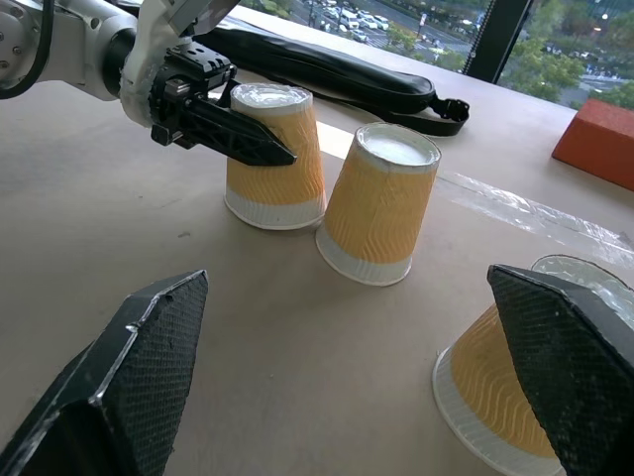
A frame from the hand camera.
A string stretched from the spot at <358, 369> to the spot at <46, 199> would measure 9.5 inches.
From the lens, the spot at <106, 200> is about 11.0 inches away.
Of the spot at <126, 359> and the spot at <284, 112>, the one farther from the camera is the spot at <284, 112>.
